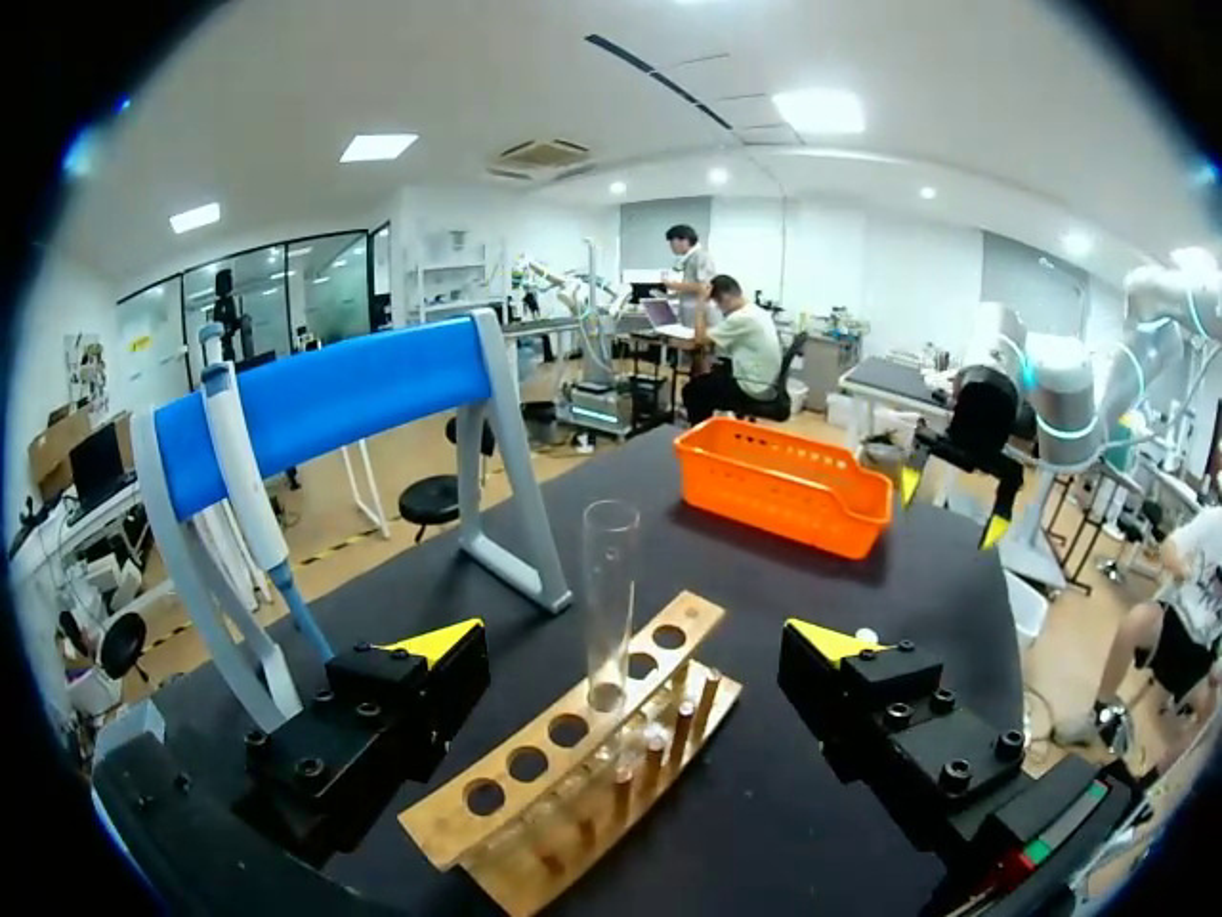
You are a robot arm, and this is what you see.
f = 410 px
Would you say the tube @ (611,583) is wider than 1.7 inches?
A. No
B. Yes
Answer: A.
Looking at this photo, what's the depth of the basket @ (774,490)?
A. 7.5 inches
B. 11.6 inches
C. 18.1 inches
Answer: C.
depth from camera for the tube @ (611,583)
A. 10.6 inches
B. 5.8 inches
C. 3.1 inches
Answer: B.
